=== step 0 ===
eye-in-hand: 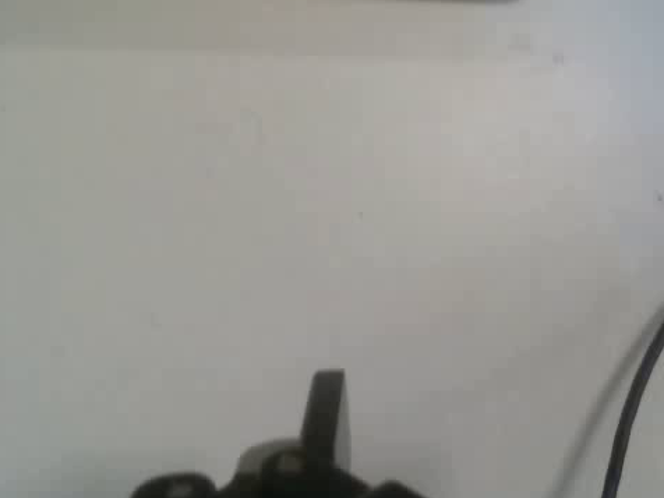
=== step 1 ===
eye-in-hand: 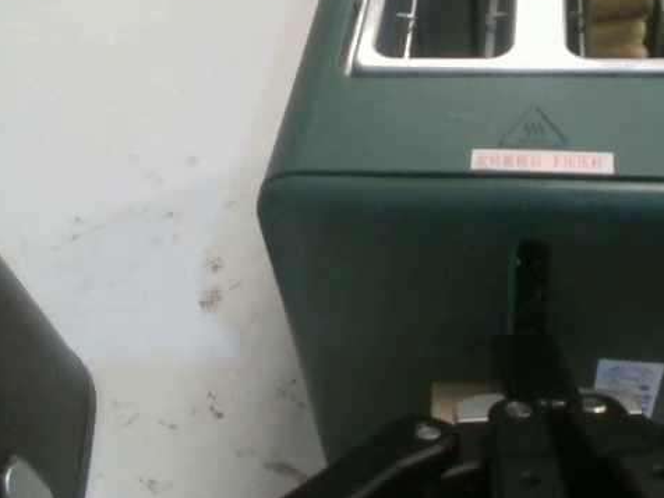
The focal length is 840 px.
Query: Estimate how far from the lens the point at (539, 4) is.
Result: 0.216 metres
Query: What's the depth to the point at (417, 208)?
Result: 0.181 metres
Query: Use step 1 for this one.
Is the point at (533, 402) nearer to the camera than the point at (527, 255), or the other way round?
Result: The point at (533, 402)
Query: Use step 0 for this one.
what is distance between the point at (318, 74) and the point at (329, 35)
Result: 0.016 metres
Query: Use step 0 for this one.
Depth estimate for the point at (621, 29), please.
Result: 0.342 metres
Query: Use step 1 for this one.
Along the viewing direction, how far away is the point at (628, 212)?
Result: 0.172 metres
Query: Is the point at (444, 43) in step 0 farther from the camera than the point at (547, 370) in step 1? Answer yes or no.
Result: Yes
